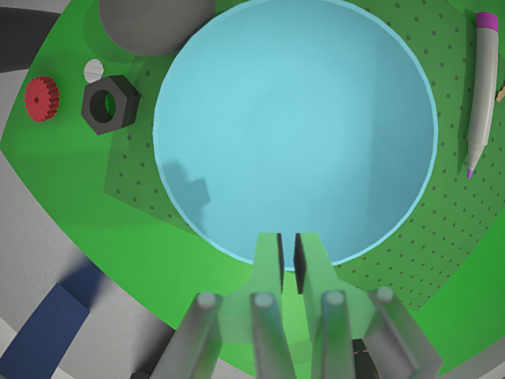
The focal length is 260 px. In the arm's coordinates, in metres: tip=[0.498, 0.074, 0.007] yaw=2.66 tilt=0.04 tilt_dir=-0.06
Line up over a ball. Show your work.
Ball: pixel (154, 24)
Going straight down, the gripper lands at: (281, 168)
Gap right in the picture: about -0.062 m
Gap up in the picture: about 0.092 m
Picture right, in the arm's axes = (cos(yaw), sin(yaw)) = (cos(2.66), sin(2.66)) = (-0.886, 0.463)
Picture up, in the arm's axes = (-sin(yaw), cos(yaw)) = (-0.463, -0.886)
Move = gap right * picture right + gap up * picture up = -0.062 * (-0.886, 0.463) + 0.092 * (-0.463, -0.886) = (0.012, -0.110) m
Target = tip + move = (0.498, 0.074) + (0.012, -0.110) = (0.510, -0.036) m
Length of the move = sqrt(0.012^2 + (-0.110)^2) = 0.111 m
Already lined up (within 0.02 m)? 0.111 >= 0.02, so no
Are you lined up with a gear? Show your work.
Gear: pixel (42, 99)
Going straight down, the gripper lands at: (281, 168)
Gap right in the picture: about -0.199 m
Gap up in the picture: about 0.068 m
Picture right, in the arm's axes = (cos(yaw), sin(yaw)) = (cos(2.66), sin(2.66)) = (-0.886, 0.463)
Picture up, in the arm's axes = (-sin(yaw), cos(yaw)) = (-0.463, -0.886)
Move = gap right * picture right + gap up * picture up = -0.199 * (-0.886, 0.463) + 0.068 * (-0.463, -0.886) = (0.145, -0.152) m
Target = tip + move = (0.498, 0.074) + (0.145, -0.152) = (0.643, -0.078) m
Length of the move = sqrt(0.145^2 + (-0.152)^2) = 0.210 m
Lined up (within 0.02 m)? 0.210 >= 0.02, so no
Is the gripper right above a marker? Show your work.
Marker: pixel (483, 87)
Going straight down, the gripper lands at: (281, 168)
Gap right in the picture: about 0.152 m
Gap up in the picture: about 0.076 m
Picture right, in the arm's axes = (cos(yaw), sin(yaw)) = (cos(2.66), sin(2.66)) = (-0.886, 0.463)
Picture up, in the arm's axes = (-sin(yaw), cos(yaw)) = (-0.463, -0.886)
Move = gap right * picture right + gap up * picture up = 0.152 * (-0.886, 0.463) + 0.076 * (-0.463, -0.886) = (-0.170, 0.003) m
Target = tip + move = (0.498, 0.074) + (-0.170, 0.003) = (0.328, 0.077) m
Length of the move = sqrt((-0.170)^2 + 0.003^2) = 0.170 m
Lined up (within 0.02 m)? 0.170 >= 0.02, so no
